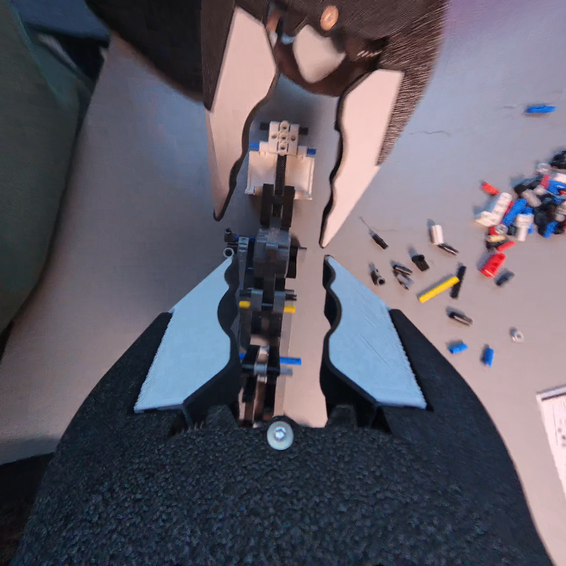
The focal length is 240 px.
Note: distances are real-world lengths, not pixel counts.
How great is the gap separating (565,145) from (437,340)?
0.222 m

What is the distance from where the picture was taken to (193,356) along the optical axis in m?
0.074

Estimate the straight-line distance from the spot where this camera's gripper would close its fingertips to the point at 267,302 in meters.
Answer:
0.032

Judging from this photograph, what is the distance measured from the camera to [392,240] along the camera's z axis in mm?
214

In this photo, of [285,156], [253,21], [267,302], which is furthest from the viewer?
[285,156]

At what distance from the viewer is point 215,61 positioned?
0.113m

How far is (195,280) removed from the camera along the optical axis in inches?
8.17

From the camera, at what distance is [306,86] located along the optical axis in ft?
0.516

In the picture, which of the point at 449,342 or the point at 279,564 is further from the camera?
the point at 449,342

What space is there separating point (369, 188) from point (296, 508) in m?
0.228

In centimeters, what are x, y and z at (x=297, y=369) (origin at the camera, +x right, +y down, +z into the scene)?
(1.3, 7.5, 20.6)

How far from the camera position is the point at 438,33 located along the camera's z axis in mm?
103

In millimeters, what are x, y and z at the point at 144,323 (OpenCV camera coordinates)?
(-119, 35, 204)

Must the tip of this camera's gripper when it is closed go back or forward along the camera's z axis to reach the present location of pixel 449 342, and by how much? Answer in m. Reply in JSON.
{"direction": "forward", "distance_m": 0.058}

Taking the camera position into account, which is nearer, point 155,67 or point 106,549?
point 106,549

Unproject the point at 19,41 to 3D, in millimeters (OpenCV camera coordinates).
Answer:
(-177, -162, 160)

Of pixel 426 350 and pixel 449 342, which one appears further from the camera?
pixel 449 342

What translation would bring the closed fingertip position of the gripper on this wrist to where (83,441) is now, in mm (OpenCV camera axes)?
(-45, 50, -99)

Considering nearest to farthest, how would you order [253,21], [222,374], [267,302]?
[222,374], [253,21], [267,302]

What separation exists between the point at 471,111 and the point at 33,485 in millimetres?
477

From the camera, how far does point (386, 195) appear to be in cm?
21.6

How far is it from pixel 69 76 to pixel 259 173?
0.185 m

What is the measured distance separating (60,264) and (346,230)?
0.251 metres

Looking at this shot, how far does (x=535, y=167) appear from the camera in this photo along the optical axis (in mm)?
221

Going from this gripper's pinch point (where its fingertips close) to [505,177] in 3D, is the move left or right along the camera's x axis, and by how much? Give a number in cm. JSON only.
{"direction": "right", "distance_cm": 20.6}

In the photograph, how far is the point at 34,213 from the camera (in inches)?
7.01

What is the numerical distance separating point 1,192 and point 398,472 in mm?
259
